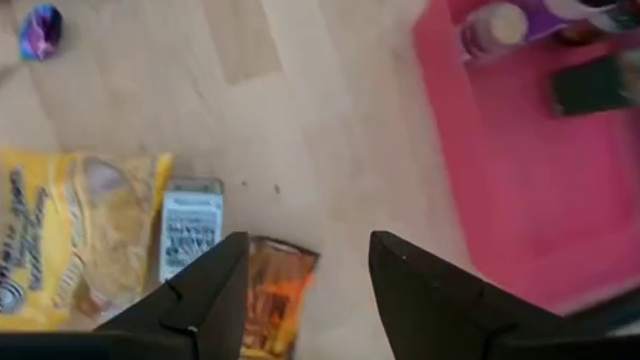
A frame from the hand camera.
Imagine arms parked at each side of the frame. Which arm, right or left, would need to stretch less to reach the yellow ramen packet @ column 66, row 238?
A) left B) right
A)
Which direction, right or left in the image, do you nudge the yellow ramen packet @ column 66, row 238 to move it farther from the orange-brown packet @ column 269, row 315?
A) left B) right
A)
If a perception system reported the small white packet @ column 188, row 228's side relative to the gripper in the camera view with left and right swapped by a bug, which side would it report, left or right?
A) left B) right
B)
If this photo were printed as a transparency, would the small white packet @ column 188, row 228 appear on the left or right when viewed face-up?
A) right B) left
B)
Suppose the photo is turned upside down. Does the orange-brown packet @ column 269, row 315 end up nearer the top than the small white packet @ column 188, row 228?
A) no B) yes
B)
